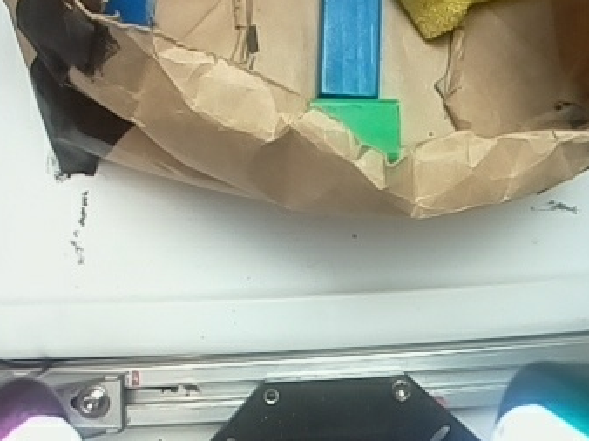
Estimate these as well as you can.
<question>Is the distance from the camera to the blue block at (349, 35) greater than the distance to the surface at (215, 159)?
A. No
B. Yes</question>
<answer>B.</answer>
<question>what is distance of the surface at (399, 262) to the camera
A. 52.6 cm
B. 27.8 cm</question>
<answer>B.</answer>
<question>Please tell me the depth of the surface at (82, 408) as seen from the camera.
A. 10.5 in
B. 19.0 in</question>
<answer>A.</answer>
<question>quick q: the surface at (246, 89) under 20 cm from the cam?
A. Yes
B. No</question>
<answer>A.</answer>
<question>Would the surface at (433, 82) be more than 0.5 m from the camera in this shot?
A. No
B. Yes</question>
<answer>A.</answer>
